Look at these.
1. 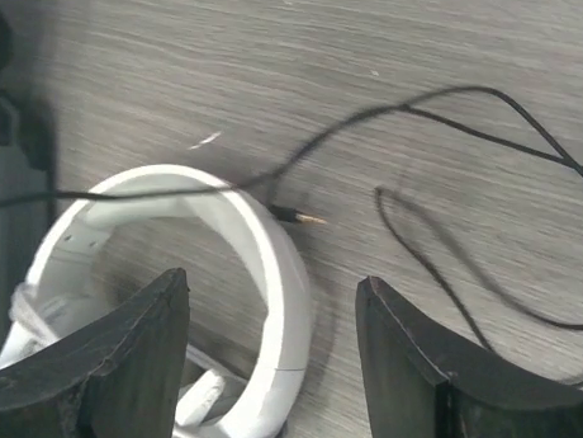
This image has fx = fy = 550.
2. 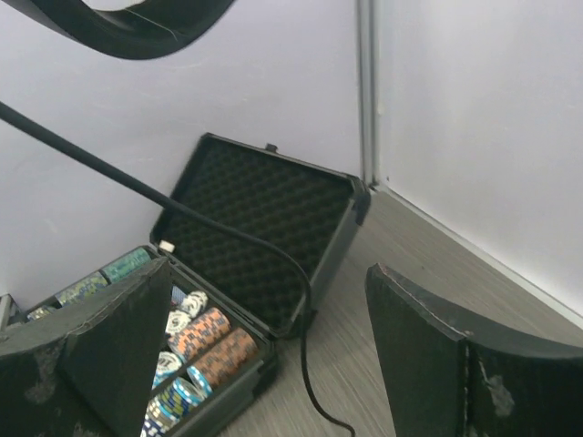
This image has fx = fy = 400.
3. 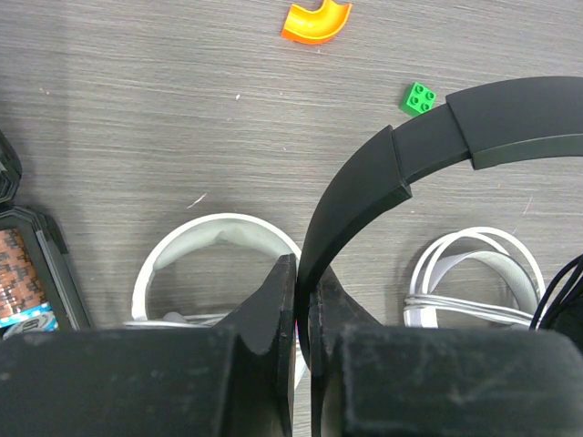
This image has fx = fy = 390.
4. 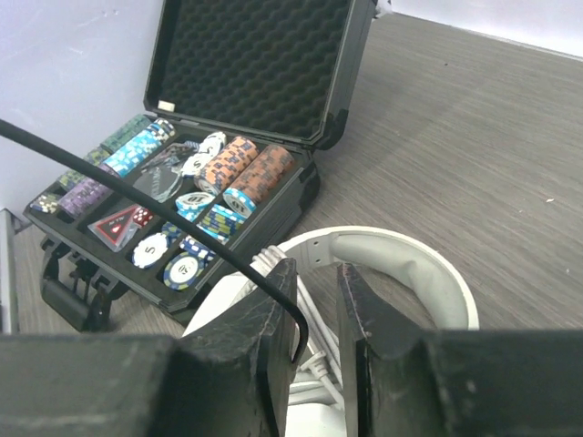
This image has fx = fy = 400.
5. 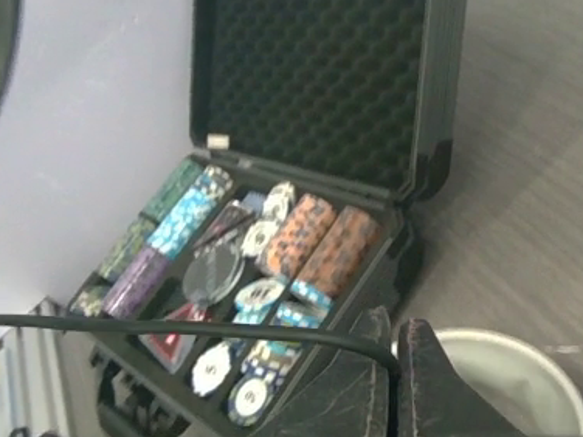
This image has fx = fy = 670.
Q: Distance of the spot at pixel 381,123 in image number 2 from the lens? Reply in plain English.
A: The z-distance from the camera to the spot at pixel 381,123 in image number 2 is 0.776 metres.
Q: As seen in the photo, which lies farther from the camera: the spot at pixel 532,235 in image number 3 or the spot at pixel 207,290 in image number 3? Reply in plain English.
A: Ranking the spot at pixel 532,235 in image number 3 and the spot at pixel 207,290 in image number 3 by depth, the farther comes out as the spot at pixel 532,235 in image number 3.
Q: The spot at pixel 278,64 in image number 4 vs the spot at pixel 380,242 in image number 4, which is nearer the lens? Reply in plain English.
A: Looking at the spot at pixel 278,64 in image number 4 and the spot at pixel 380,242 in image number 4, what sits nearer the lens is the spot at pixel 380,242 in image number 4.
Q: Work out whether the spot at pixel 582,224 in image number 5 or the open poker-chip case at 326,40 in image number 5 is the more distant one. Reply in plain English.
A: Given the spot at pixel 582,224 in image number 5 and the open poker-chip case at 326,40 in image number 5, the farther one from the lens is the open poker-chip case at 326,40 in image number 5.
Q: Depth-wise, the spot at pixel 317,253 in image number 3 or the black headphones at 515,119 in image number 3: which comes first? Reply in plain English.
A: Out of the spot at pixel 317,253 in image number 3 and the black headphones at 515,119 in image number 3, closest to the camera is the black headphones at 515,119 in image number 3.
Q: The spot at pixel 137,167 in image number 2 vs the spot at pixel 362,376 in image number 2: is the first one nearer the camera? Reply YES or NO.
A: NO
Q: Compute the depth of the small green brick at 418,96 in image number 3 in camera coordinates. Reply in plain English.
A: The distance between the lens and the small green brick at 418,96 in image number 3 is 0.469 metres.
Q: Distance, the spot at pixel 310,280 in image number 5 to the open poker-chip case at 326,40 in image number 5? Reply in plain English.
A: Measured in 3D, the distance from the spot at pixel 310,280 in image number 5 to the open poker-chip case at 326,40 in image number 5 is 0.222 metres.
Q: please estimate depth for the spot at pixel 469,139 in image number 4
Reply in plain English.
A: The camera sees the spot at pixel 469,139 in image number 4 at a depth of 0.425 metres.
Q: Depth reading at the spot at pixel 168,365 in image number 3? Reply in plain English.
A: The distance from the camera to the spot at pixel 168,365 in image number 3 is 0.034 metres.
